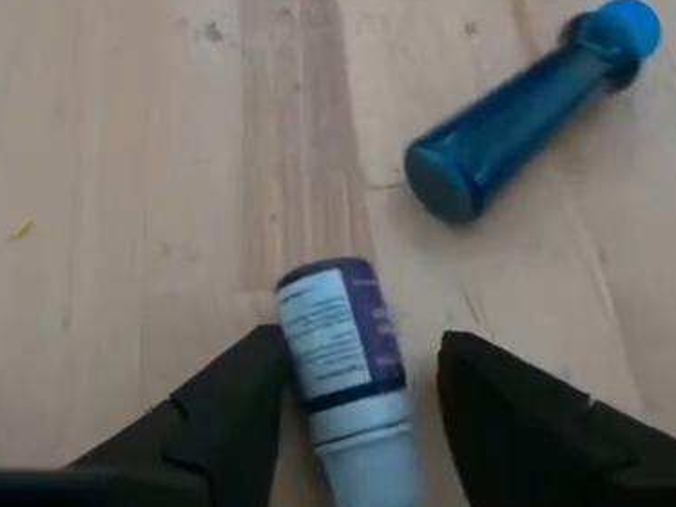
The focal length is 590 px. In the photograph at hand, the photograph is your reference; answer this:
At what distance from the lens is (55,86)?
0.13 meters

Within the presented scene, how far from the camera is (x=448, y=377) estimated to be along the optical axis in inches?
3.93

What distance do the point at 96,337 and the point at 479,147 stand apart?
80 millimetres

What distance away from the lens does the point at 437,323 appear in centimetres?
12.0

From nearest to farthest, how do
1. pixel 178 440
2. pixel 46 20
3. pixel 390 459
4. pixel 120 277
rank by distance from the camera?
pixel 178 440, pixel 390 459, pixel 120 277, pixel 46 20

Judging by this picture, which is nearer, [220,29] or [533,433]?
[533,433]

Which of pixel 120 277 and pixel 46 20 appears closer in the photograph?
pixel 120 277

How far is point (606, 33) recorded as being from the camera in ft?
0.41

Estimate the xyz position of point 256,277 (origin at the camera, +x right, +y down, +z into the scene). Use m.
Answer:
(-0.017, 0.005, 0.118)

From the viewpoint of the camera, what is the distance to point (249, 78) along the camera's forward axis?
136mm

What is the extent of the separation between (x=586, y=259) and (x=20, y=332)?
11.7cm

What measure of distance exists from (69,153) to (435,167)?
3.05 inches

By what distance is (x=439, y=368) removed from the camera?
10.5cm

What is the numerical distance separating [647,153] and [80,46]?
0.449 ft

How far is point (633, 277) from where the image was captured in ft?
0.43

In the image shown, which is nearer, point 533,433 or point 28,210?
point 533,433

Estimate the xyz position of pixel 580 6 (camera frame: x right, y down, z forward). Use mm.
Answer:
(65, -66, 159)

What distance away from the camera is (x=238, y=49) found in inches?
5.45

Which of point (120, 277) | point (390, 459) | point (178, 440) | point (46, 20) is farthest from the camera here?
point (46, 20)

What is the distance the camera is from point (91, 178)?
0.397 ft

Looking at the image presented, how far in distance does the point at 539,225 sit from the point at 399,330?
41mm

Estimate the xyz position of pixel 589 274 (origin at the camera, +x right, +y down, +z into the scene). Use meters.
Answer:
(0.054, 0.004, 0.129)
